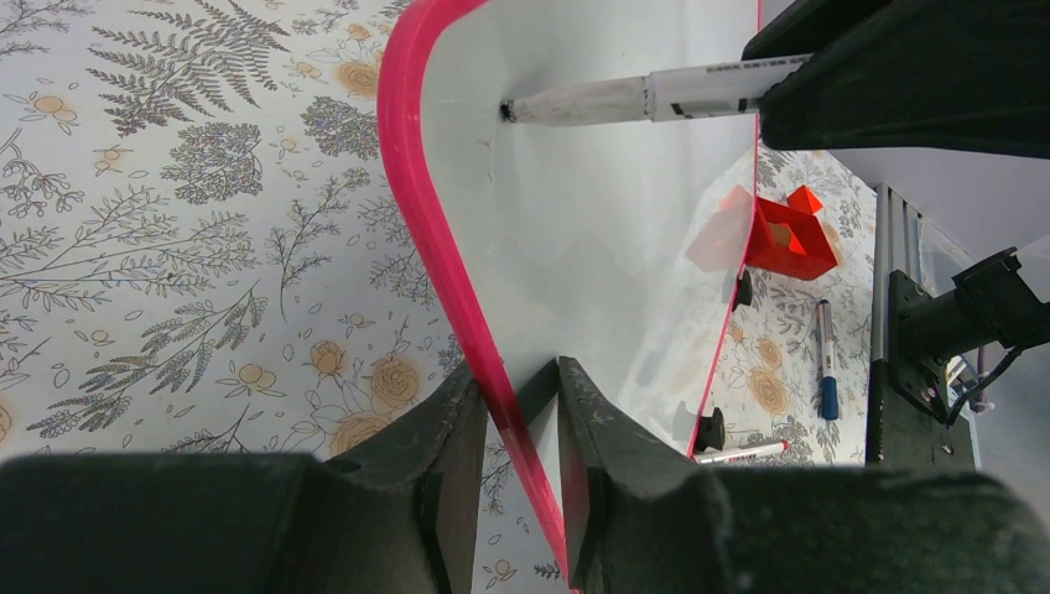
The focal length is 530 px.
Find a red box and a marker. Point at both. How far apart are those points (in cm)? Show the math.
Red box: at (804, 260), depth ≈ 52.4 cm
Marker: at (720, 89), depth ≈ 10.3 cm
Offset across the image ≈ 23.6 cm
Depth offset = 52.4 - 10.3 = 42.1 cm
Distance = √(offset across the image² + depth offset²) = √(23.6² + 42.1²) = 48.3 cm
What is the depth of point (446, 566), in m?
0.08
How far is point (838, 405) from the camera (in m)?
0.47
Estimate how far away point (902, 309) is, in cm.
59.0
